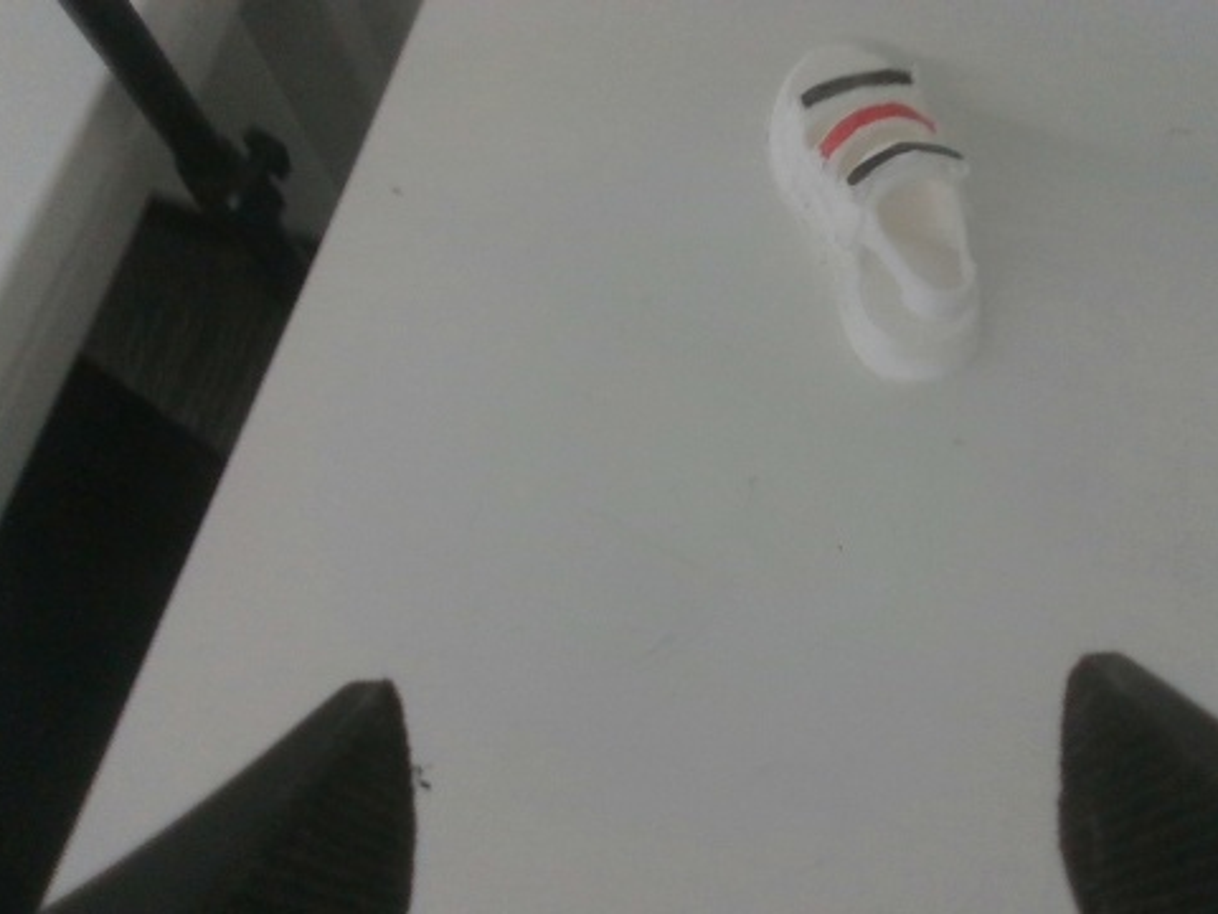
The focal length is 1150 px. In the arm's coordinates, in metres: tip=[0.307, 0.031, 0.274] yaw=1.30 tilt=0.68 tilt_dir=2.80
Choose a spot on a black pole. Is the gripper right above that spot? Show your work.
Black pole: pixel (168, 102)
Spot straight below the gripper: (708, 785)
Error right in the picture ~ -0.181 m
Error up in the picture ~ 0.241 m
Picture right, in the arm's axes = (cos(yaw), sin(yaw)) = (cos(1.30), sin(1.30)) = (0.267, 0.964)
Picture up, in the arm's axes = (-sin(yaw), cos(yaw)) = (-0.964, 0.267)
Move = error right * picture right + error up * picture up = -0.181 * (0.267, 0.964) + 0.241 * (-0.964, 0.267) = (-0.281, -0.110) m
Target = tip + move = (0.307, 0.031) + (-0.281, -0.110) = (0.026, -0.079) m
Distance to move = sqrt((-0.281)**2 + (-0.110)**2) = 0.302 m
Lined up (within 0.02 m)? 0.302 >= 0.02, so no
